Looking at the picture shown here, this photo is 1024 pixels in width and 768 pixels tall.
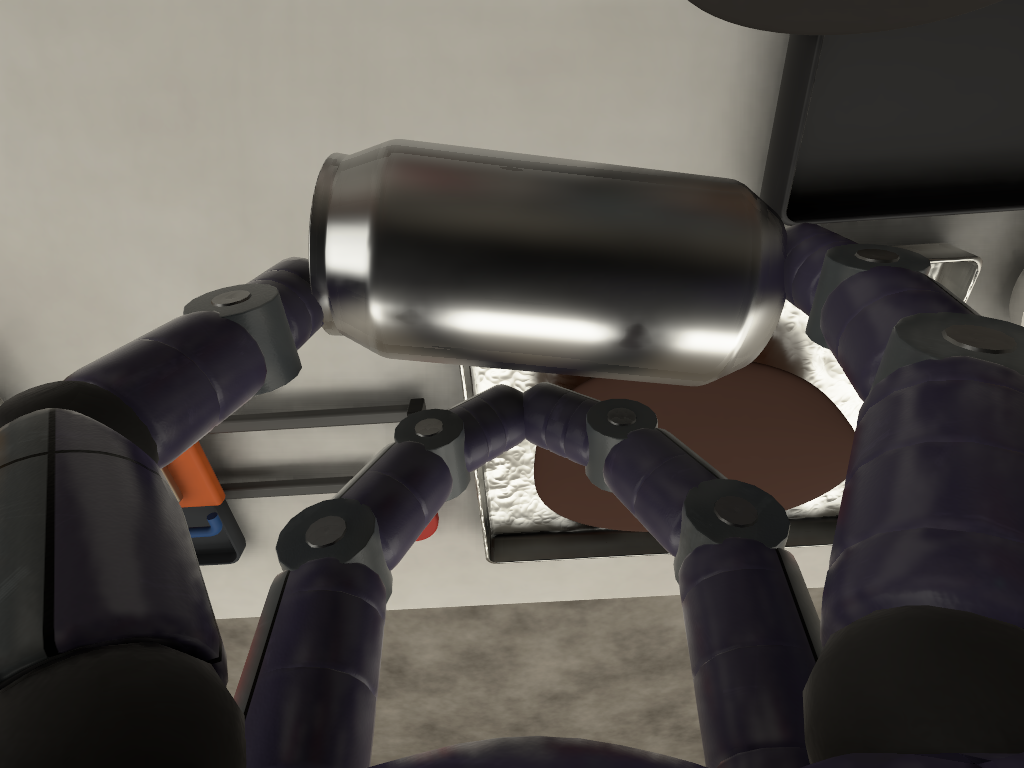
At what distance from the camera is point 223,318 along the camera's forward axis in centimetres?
10.5

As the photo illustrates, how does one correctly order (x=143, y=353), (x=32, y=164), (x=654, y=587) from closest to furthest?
1. (x=143, y=353)
2. (x=32, y=164)
3. (x=654, y=587)

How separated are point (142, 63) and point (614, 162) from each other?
38.9 centimetres

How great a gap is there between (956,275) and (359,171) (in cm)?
58.4

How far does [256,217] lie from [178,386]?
0.450 meters

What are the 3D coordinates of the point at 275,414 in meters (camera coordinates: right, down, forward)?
(-0.261, 0.034, 0.573)

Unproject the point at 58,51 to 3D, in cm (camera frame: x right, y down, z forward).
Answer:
(-35.4, -26.0, 40.6)

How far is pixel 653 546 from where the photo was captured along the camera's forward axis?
67.6 centimetres

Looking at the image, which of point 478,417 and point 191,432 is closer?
point 191,432

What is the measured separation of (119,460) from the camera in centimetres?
6.8

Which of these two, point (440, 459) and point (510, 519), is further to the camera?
point (510, 519)

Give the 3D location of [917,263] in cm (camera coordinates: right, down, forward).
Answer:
(8.4, -2.5, 10.7)

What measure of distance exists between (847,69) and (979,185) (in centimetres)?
17.5

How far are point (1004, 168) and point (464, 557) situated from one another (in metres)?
0.719

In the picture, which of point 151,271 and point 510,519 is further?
point 510,519

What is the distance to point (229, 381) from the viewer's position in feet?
0.330

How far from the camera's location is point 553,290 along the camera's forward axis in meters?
0.124

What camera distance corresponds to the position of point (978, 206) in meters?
0.435

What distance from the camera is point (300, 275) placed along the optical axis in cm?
13.0

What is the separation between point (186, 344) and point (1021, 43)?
2.014 feet

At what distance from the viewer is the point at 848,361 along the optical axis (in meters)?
0.097

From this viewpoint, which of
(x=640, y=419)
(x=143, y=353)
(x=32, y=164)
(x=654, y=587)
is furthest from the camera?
(x=654, y=587)

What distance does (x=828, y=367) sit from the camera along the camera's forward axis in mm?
567
